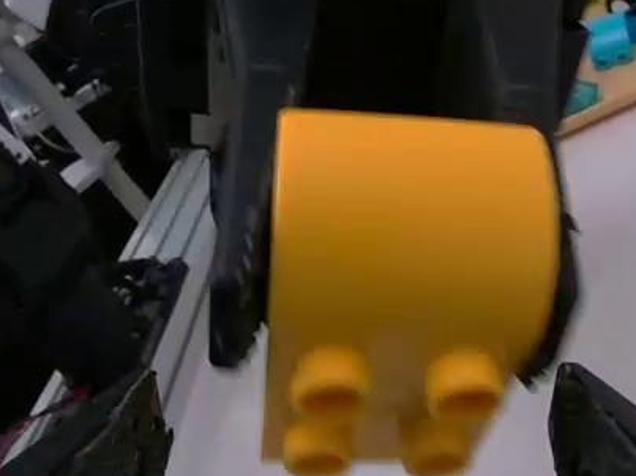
Vertical offset of the yellow block at (417, 226) w.r.t. gripper axis, tool frame. (Unit: millimetres) No need to be exact.
38mm up
The gripper needs to line up with the yellow block at (417, 226); what side-to-side move does that take? (Unit: millimetres) No need to be exact.
6mm to the right
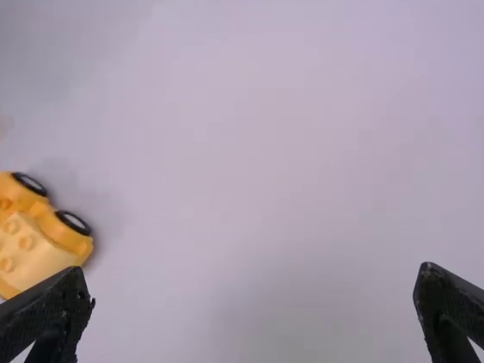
The gripper needs to line up with the light yellow block at (23, 257); what side-to-side move does that take? (Unit: millimetres) No need to be exact.
139mm to the left
